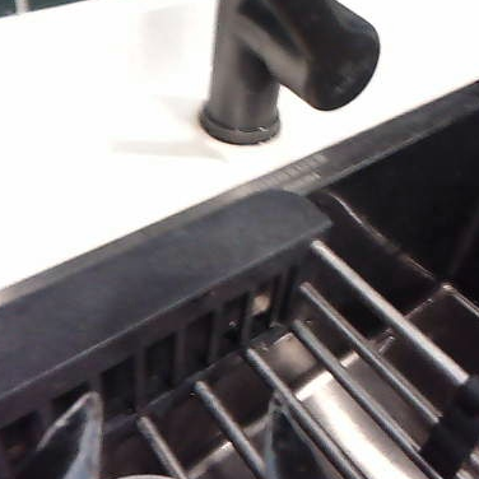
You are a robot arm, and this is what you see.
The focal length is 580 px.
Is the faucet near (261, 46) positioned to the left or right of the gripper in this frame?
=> right
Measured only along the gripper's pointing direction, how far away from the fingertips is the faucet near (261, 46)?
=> 8 in
